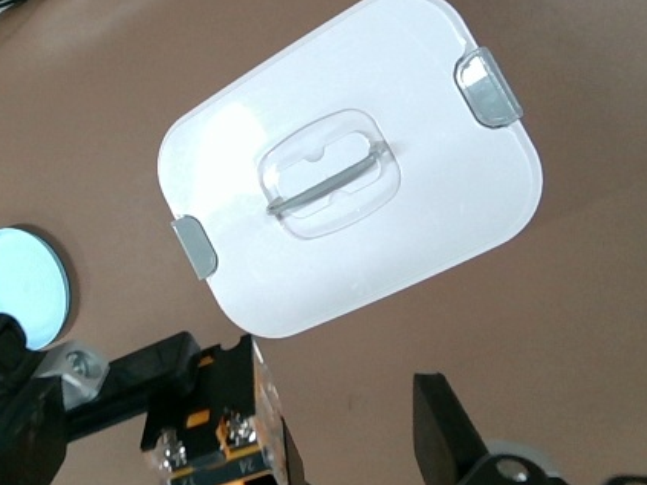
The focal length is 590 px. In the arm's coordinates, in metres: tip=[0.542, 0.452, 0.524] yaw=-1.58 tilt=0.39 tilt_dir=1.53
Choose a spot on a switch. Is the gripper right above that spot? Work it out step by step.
Switch: at (227, 453)
Spot straight below the gripper: (238, 386)
Offset right in the picture ≈ 0.014 m
Offset up in the picture ≈ 0.002 m
Picture right, in the arm's axes = (cos(yaw), sin(yaw)) = (cos(-1.58), sin(-1.58)) = (-0.009, -1.000)
Picture up, in the arm's axes = (-sin(yaw), cos(yaw)) = (1.000, -0.009)
Move = offset right × picture right + offset up × picture up = 0.014 × (-0.009, -1.000) + 0.002 × (1.000, -0.009) = (0.002, -0.014) m
Goal = tip + move = (0.542, 0.452) + (0.002, -0.014) = (0.544, 0.438) m
Distance to move = √(0.002² + (-0.014)²) = 0.014 m
Lined up (within 0.02 m)? 0.014 < 0.02, so yes
